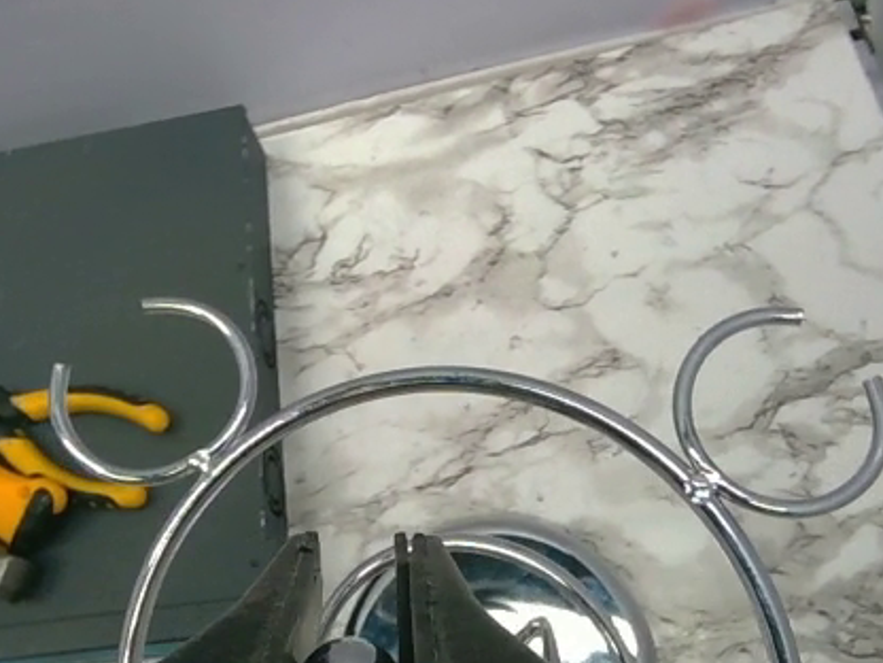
Q: lateral offset of the chrome rack at (569,642) from the end effector's fingertips. Measure in cm. Leave out the unit. Use signs: + is right. -> 8.2
If we only count the gripper's forward direction, how far is the chrome rack at (569,642) from the fingertips, in cm? Leave out the unit. -> 9.6
